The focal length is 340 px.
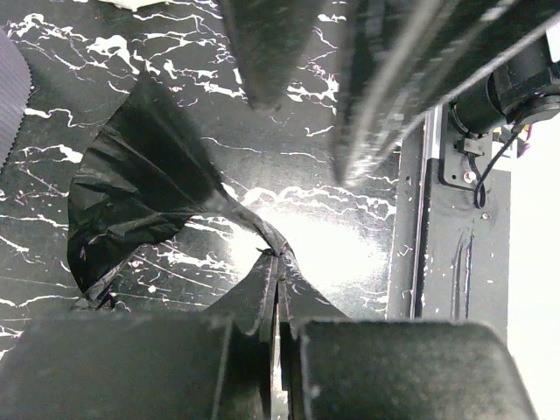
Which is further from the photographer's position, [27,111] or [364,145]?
[27,111]

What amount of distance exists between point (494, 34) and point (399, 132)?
0.103 feet

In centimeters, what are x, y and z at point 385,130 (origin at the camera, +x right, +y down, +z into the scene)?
(2.8, -2.2, 9.0)

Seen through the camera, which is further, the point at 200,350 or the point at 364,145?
the point at 364,145

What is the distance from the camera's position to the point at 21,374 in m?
0.03

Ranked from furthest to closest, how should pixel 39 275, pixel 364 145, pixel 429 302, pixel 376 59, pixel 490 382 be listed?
pixel 429 302
pixel 39 275
pixel 364 145
pixel 376 59
pixel 490 382

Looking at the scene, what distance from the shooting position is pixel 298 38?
11.4cm

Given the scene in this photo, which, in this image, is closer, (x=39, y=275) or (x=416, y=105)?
(x=416, y=105)

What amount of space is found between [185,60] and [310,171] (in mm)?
186

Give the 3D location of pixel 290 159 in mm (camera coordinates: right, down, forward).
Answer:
(11, -61, 389)

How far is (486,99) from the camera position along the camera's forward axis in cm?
38.5

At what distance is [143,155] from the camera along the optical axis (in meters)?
0.35

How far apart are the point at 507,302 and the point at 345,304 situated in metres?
0.21

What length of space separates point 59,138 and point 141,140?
7.7cm

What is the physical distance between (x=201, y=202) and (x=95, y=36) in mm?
211

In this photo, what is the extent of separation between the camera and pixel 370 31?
0.06 m

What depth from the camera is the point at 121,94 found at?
358mm

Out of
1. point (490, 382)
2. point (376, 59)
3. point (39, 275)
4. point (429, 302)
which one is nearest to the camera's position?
point (490, 382)

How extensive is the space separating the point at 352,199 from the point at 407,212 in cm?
8.2

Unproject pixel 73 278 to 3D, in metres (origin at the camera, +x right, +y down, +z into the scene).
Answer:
(-0.200, 0.063, 0.324)

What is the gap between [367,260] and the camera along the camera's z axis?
0.39 m

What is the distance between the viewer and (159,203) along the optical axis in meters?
0.35

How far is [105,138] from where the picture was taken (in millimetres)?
347
